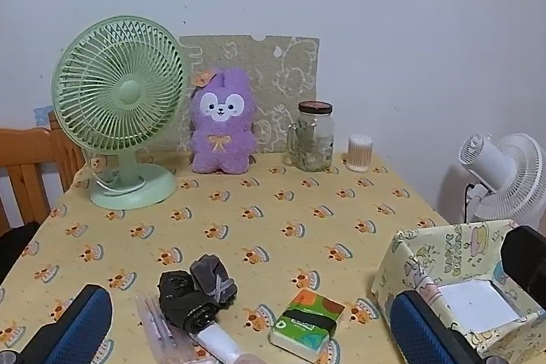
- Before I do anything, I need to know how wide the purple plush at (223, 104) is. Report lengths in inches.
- 4.9 inches
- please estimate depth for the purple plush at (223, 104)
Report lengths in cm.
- 68.6 centimeters
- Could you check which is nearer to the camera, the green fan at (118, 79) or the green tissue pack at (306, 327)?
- the green tissue pack
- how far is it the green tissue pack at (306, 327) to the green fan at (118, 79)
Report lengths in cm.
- 40.3 centimeters
